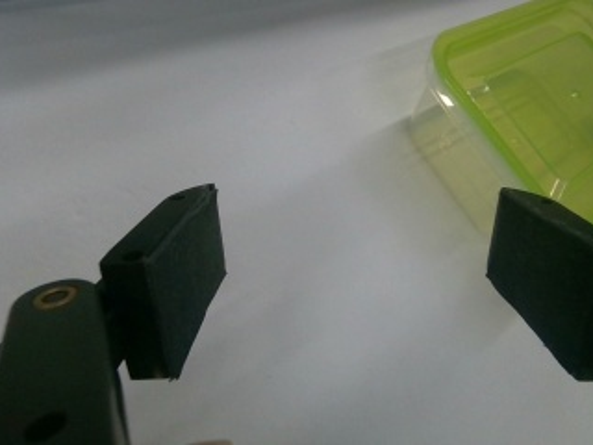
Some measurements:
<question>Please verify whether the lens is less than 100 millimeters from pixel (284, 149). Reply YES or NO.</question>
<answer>NO</answer>
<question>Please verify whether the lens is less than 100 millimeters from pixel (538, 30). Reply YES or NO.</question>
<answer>NO</answer>
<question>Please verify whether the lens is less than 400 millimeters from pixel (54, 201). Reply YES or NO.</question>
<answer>YES</answer>
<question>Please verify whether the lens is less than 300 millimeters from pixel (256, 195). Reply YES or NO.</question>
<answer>YES</answer>
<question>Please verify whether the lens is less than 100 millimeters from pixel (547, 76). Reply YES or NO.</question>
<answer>NO</answer>
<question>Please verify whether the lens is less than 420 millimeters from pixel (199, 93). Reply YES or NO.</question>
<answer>YES</answer>
